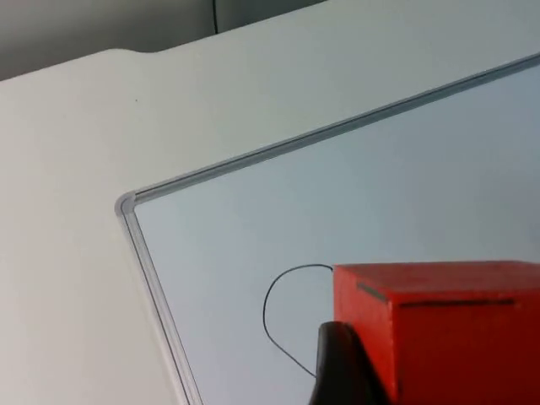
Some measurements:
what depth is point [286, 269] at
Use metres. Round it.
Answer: approximately 0.49 m
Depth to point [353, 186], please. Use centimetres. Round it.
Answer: approximately 54 cm
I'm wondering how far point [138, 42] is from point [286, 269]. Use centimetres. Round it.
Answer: approximately 41 cm
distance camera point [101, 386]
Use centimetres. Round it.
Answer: approximately 43 cm
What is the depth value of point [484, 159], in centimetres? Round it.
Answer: approximately 56 cm
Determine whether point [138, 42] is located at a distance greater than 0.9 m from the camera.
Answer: nope
